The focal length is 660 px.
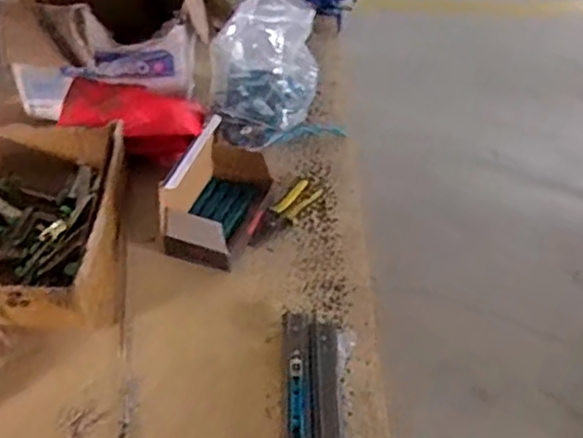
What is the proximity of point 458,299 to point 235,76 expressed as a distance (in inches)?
52.07

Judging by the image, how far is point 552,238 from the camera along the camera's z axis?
7.555ft

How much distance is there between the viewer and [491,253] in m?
2.254

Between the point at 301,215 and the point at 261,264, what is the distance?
0.127 metres

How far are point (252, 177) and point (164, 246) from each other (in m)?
0.184

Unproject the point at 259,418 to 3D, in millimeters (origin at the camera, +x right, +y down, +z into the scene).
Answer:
(-40, 251, 837)

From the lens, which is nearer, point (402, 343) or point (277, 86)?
point (277, 86)

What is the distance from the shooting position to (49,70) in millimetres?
1156

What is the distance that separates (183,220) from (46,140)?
0.311 metres

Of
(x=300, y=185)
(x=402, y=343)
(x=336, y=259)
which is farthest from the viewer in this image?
(x=402, y=343)

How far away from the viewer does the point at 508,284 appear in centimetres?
222.7

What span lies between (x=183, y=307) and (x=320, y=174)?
0.360 meters

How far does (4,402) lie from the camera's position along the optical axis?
844 millimetres

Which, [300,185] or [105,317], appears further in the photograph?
[300,185]

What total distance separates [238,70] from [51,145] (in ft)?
1.128

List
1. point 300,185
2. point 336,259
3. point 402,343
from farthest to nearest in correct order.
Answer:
1. point 402,343
2. point 300,185
3. point 336,259

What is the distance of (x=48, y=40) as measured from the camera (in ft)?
3.647

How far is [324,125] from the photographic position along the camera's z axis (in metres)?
1.250

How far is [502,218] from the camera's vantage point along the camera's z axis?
2.303 metres

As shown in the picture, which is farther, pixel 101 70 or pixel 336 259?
pixel 101 70

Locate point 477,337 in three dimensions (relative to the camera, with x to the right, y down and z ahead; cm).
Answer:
(60.2, 38.1, 214.1)

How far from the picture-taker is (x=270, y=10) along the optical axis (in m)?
1.034

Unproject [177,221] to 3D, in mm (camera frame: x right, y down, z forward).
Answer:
(-167, 3, 966)
